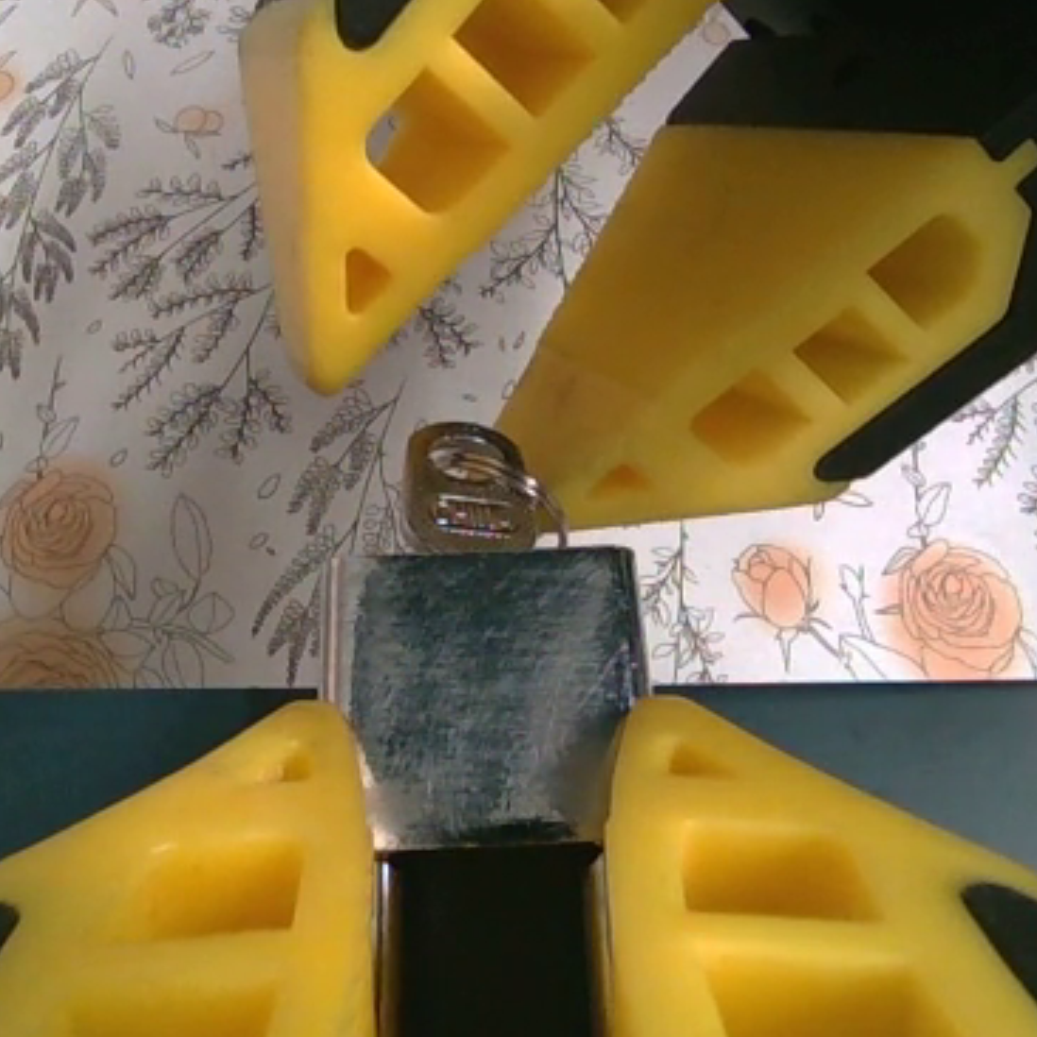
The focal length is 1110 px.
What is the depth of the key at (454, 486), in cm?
10.8
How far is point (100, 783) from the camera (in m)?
0.10
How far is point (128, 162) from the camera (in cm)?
30.1
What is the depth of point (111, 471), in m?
0.26
